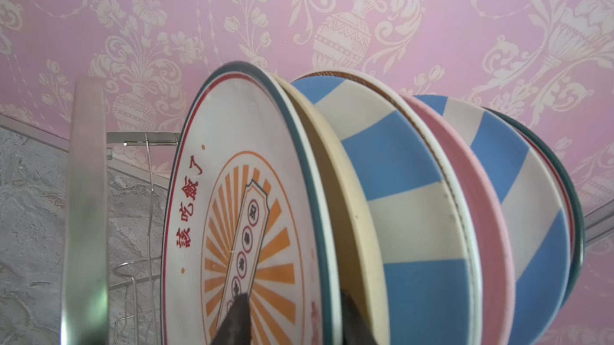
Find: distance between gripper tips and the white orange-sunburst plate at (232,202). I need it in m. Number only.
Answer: 0.085
